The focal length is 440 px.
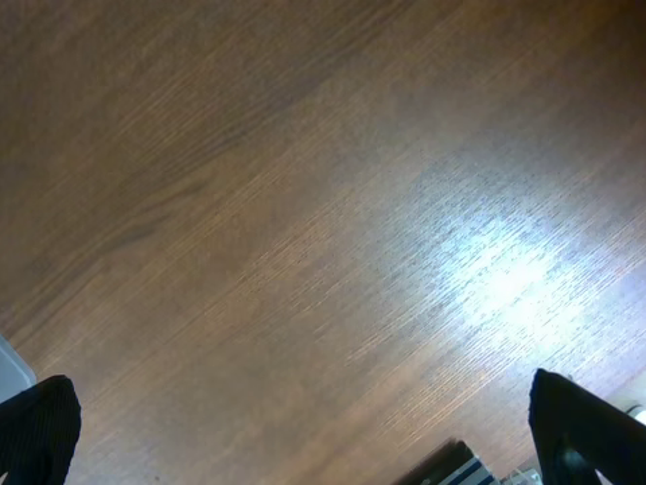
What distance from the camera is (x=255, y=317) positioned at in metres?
0.348

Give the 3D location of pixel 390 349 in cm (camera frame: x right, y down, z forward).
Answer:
(5.6, 9.0, 37.2)

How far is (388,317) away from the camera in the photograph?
366mm

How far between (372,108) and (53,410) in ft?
0.972

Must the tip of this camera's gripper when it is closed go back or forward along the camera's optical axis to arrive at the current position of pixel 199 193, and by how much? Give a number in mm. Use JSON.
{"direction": "forward", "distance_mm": 227}

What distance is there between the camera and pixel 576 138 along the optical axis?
0.362m

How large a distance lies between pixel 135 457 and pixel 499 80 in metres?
0.423

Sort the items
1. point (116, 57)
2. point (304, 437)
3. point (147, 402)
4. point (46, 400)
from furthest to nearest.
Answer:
point (304, 437) → point (147, 402) → point (116, 57) → point (46, 400)

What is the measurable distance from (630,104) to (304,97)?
0.260 metres

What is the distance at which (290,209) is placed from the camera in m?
0.336

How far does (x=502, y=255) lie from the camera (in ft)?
1.219

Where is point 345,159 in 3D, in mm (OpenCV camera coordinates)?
(16, -63, 335)

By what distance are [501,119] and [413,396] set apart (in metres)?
0.239

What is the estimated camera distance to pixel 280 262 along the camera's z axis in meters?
0.342

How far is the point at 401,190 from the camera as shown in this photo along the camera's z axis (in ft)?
1.138

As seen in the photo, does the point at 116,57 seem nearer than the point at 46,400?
No

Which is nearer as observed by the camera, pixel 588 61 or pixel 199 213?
pixel 199 213

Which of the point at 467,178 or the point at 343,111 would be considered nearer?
the point at 343,111

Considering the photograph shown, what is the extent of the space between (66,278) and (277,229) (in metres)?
0.166

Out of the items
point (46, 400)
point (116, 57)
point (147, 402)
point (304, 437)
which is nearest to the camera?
point (46, 400)

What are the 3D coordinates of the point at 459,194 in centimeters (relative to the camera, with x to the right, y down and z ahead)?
(10.7, -3.8, 35.5)

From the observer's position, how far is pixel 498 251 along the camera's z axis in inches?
14.58

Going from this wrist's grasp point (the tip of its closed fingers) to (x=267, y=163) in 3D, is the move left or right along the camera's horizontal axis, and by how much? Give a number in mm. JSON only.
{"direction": "left", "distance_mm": 34}

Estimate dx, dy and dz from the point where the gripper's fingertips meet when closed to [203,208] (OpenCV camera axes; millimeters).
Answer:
(-82, -60, 230)

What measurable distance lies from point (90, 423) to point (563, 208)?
426 millimetres

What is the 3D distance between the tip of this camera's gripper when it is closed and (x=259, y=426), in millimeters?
302

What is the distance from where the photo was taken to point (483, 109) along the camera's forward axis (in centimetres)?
34.5
